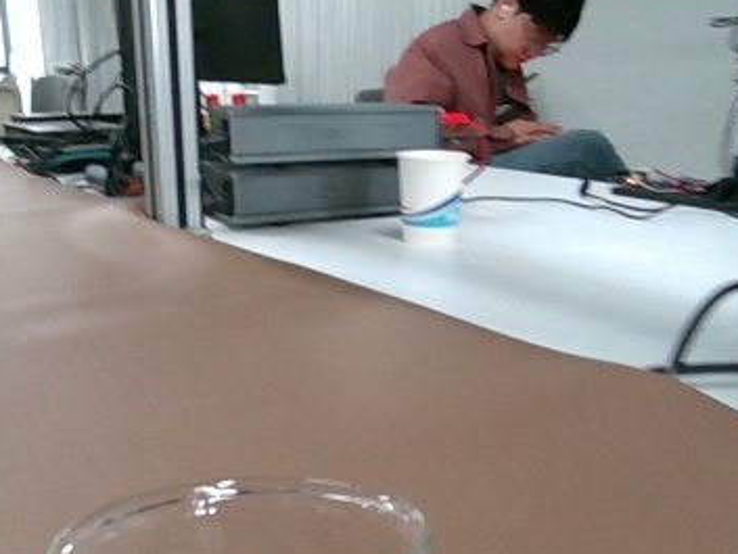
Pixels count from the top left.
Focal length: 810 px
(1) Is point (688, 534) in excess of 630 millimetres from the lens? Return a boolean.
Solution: false
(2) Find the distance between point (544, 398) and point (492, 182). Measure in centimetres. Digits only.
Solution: 85.7
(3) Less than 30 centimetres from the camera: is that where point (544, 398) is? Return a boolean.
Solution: false
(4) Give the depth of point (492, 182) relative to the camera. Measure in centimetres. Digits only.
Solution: 122.6
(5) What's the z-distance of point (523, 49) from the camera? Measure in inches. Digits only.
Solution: 83.3
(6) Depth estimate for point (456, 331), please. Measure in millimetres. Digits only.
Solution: 501
